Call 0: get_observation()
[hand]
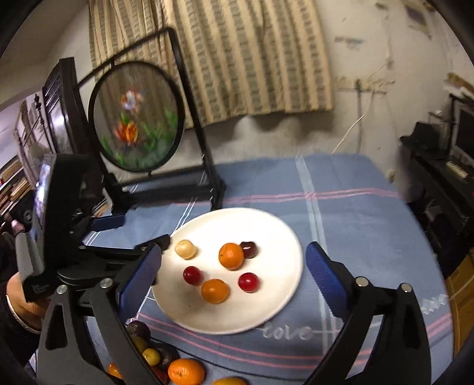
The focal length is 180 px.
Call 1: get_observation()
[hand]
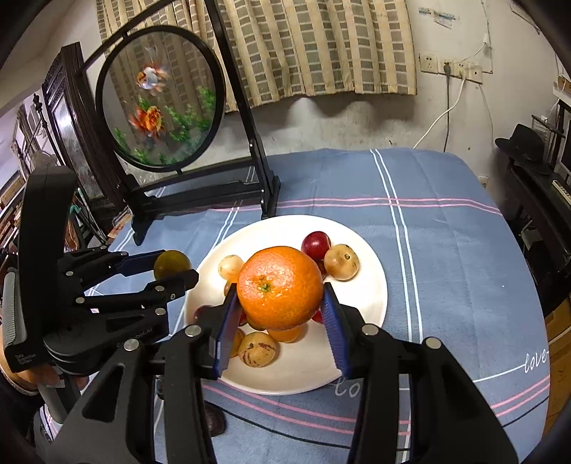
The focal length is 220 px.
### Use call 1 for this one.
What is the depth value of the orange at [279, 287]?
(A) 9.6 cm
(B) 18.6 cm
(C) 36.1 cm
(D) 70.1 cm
A

